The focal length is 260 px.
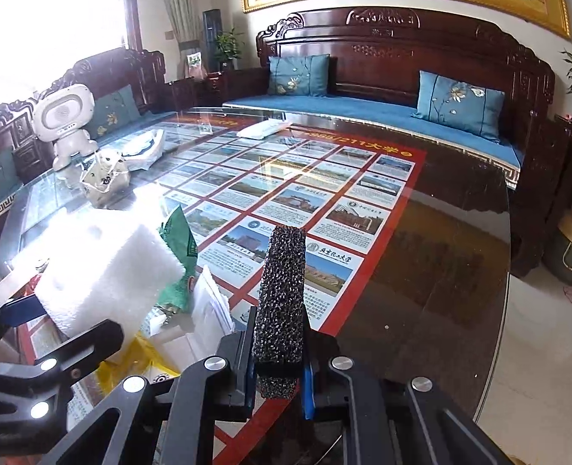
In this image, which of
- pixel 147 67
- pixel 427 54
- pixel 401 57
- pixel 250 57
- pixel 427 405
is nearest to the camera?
pixel 427 405

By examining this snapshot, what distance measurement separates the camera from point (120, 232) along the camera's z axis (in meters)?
0.128

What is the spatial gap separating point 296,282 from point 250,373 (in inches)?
1.53

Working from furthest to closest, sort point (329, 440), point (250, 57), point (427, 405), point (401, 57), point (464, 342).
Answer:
point (250, 57) → point (401, 57) → point (464, 342) → point (329, 440) → point (427, 405)

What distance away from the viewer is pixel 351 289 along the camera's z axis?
0.739 feet

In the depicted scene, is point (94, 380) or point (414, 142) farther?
point (414, 142)

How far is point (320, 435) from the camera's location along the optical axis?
0.419ft

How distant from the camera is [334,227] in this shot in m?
0.299

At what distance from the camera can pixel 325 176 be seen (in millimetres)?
408

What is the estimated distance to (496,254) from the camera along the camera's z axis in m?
0.247

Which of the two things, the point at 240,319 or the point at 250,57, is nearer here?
the point at 240,319

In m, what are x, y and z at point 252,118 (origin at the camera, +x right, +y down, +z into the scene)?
(-0.105, -0.372, 0.793)

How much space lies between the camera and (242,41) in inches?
73.06

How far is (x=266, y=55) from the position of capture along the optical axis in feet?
5.890

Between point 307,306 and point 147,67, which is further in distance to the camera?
point 147,67

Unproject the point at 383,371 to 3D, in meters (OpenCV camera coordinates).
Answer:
(0.072, 0.098, 0.161)

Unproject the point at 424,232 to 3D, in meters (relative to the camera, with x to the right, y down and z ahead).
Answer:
(0.166, -0.002, 0.285)

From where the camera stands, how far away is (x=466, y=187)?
381 millimetres

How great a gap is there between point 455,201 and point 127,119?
2108 mm

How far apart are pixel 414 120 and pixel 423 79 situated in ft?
1.092

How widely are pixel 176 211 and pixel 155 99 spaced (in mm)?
2059

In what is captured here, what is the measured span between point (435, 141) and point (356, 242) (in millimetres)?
856

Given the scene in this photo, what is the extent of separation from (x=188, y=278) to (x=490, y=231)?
37.3 centimetres
